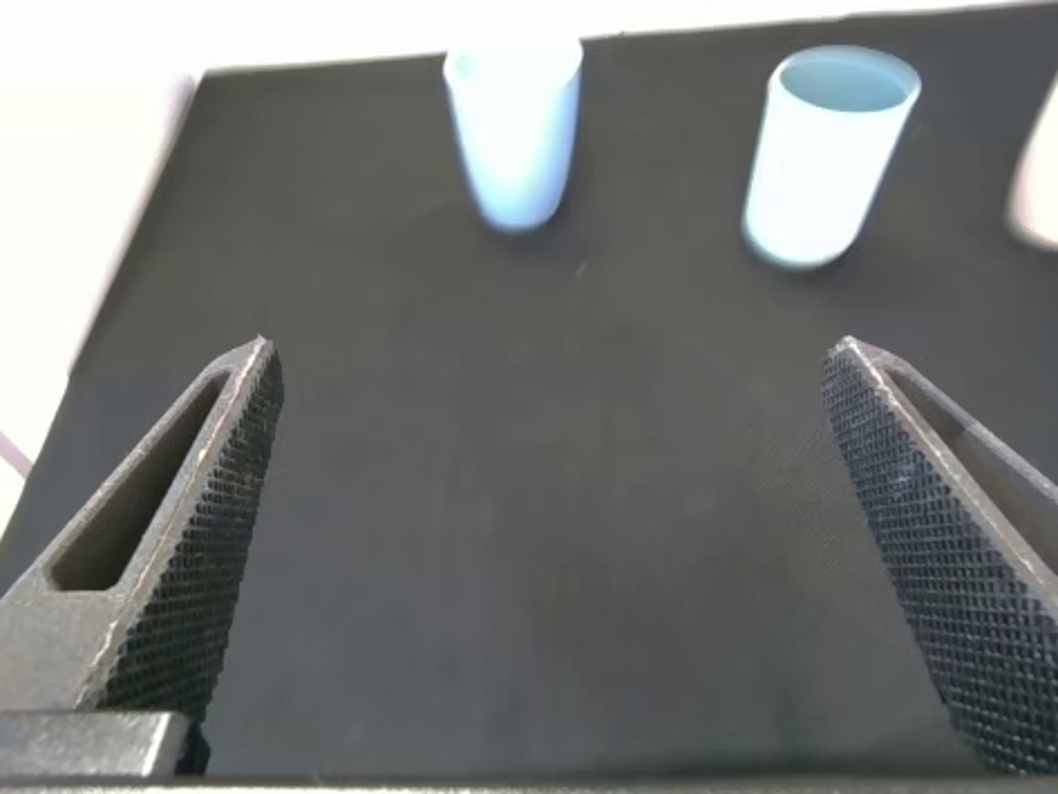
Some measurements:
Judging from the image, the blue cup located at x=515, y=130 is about eleven centimetres long.
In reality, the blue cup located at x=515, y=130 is seven centimetres wide.
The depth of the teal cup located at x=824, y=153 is thirty-seven centimetres.
